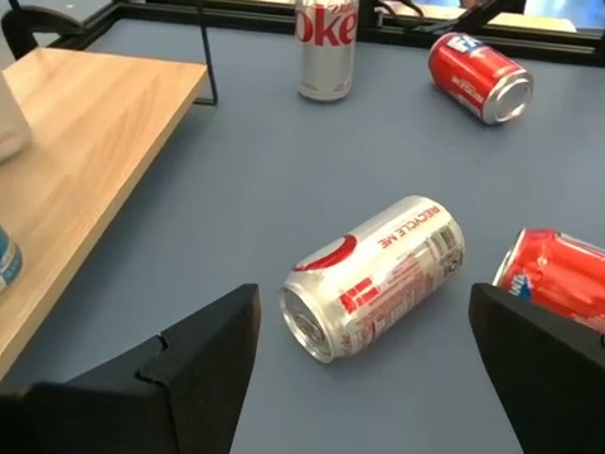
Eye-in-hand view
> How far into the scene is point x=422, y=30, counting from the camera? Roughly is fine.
Looks like 57 cm.
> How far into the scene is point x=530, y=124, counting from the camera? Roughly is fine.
Looks like 45 cm.
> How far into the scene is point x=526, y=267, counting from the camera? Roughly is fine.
Looks like 25 cm.
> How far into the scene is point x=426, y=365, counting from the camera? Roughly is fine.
Looks like 26 cm.
